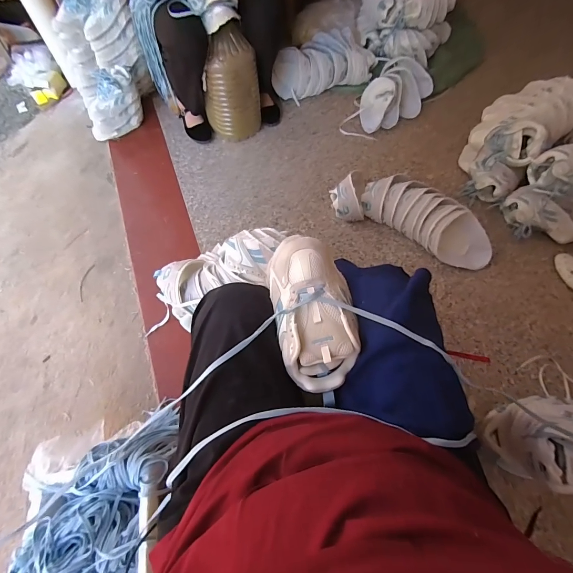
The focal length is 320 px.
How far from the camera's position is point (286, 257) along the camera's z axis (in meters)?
0.488

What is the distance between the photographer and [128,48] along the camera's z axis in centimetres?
115.4

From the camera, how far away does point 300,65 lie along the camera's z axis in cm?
123.2

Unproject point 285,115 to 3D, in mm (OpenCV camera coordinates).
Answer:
(-5, -693, 1286)

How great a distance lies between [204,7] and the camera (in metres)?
0.880

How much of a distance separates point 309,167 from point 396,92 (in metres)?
0.441

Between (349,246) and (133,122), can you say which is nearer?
(349,246)

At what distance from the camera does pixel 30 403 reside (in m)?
0.903

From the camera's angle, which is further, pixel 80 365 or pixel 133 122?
pixel 133 122

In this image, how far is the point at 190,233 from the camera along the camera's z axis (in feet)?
3.436

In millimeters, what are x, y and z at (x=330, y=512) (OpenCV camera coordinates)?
(34, 175, 245)

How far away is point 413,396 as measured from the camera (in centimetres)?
39.6

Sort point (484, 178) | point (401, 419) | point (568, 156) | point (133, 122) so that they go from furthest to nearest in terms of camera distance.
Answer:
point (133, 122) > point (484, 178) > point (568, 156) > point (401, 419)

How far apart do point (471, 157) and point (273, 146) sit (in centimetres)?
70.0

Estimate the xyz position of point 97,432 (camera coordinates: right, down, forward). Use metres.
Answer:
(-0.453, 0.349, 0.759)

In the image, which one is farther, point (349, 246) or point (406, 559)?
point (349, 246)

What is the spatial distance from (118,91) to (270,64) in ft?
1.782

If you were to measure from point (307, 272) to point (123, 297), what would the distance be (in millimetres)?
733

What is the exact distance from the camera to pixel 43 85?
136.0 cm

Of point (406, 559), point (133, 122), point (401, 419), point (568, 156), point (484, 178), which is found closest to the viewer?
point (406, 559)

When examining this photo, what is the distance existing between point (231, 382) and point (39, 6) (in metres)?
1.579

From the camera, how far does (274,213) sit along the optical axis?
1.091 m

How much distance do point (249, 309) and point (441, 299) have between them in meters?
0.719
